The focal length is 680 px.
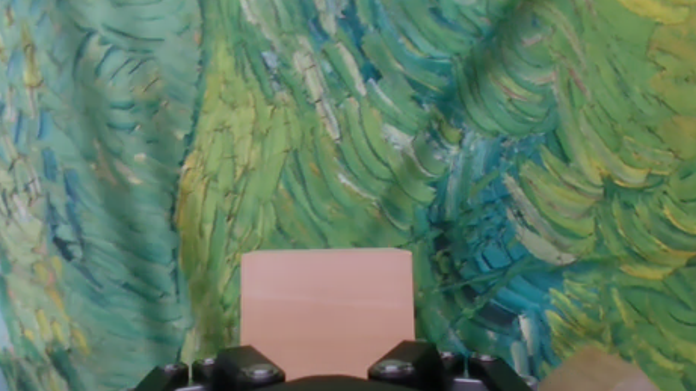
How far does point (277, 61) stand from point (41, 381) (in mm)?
212

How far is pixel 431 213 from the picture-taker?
381 mm

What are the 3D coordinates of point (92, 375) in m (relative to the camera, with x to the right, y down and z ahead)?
(-0.135, 0.095, 0.366)

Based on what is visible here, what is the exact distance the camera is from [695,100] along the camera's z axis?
394 millimetres

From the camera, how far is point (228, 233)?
1.225 ft

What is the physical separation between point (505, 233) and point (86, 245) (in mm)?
229

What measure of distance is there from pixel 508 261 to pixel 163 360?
19.5 cm

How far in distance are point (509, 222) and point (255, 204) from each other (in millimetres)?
142

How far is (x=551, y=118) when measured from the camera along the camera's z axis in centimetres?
38.7

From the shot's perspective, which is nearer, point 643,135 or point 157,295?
point 157,295

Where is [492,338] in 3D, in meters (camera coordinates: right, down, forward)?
(0.079, 0.078, 0.379)

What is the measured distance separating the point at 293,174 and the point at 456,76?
0.347 feet

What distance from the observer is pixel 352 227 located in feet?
1.240

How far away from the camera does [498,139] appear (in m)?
0.386

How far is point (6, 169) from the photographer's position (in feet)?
1.202

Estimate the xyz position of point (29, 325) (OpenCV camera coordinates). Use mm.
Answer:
(-169, 69, 364)

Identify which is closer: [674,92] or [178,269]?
[178,269]

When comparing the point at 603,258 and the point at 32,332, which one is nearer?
the point at 32,332

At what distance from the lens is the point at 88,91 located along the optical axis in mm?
369

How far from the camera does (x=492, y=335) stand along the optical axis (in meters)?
0.379
